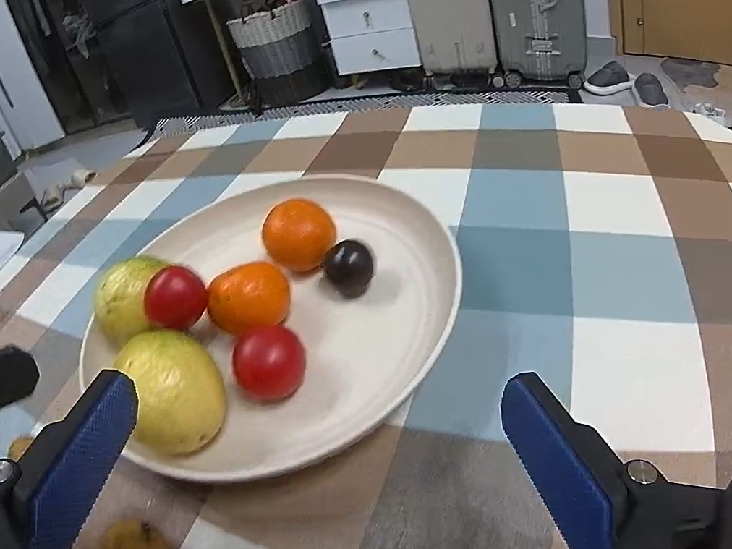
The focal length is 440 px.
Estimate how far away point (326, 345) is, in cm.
21.3
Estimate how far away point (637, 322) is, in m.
0.170
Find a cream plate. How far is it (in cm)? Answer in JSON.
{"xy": [372, 347], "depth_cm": 20.4}
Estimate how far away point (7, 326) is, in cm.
31.5
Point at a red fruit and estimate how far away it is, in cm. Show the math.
Position in the image: (268, 360)
Edge pixels: (269, 325), (269, 401)
Apparent size = 401 - 325 = 76 px
Physical size ≈ 3.3 cm
Distance from the camera = focal length × physical size / apparent size = 440 × 3.3 / 76 = 19.1 cm
